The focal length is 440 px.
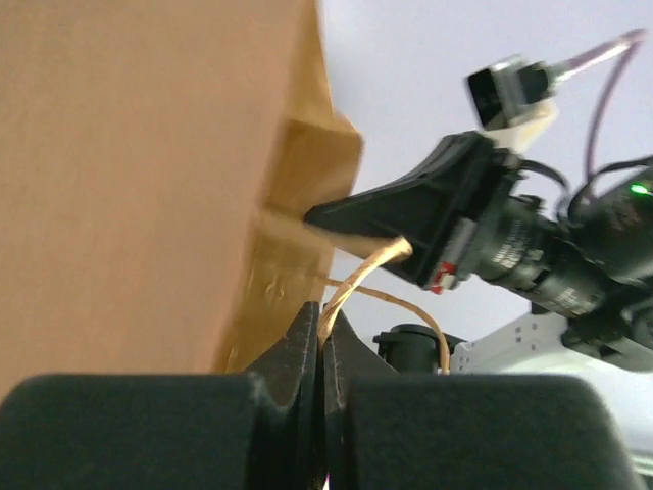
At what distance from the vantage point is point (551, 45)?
71.8cm

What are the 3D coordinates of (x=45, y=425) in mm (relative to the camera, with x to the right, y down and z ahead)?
(-20, 13, 31)

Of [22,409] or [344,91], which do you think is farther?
[344,91]

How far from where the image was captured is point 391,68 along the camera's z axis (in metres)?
0.794

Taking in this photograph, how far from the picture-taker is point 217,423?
32 millimetres

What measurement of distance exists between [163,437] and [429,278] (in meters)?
0.243

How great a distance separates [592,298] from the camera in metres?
0.303

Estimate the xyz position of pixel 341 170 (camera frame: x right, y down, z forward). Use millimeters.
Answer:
(10, -48, 287)

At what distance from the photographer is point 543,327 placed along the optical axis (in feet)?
1.233

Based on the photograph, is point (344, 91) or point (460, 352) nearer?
point (460, 352)

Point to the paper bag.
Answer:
[79, 174]

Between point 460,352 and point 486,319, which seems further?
point 486,319

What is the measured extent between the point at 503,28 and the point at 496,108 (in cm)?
54.8

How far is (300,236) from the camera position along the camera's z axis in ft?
0.928

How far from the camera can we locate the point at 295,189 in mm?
288

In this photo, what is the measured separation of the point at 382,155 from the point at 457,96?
0.549ft

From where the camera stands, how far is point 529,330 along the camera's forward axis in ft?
1.297

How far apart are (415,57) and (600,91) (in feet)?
1.006
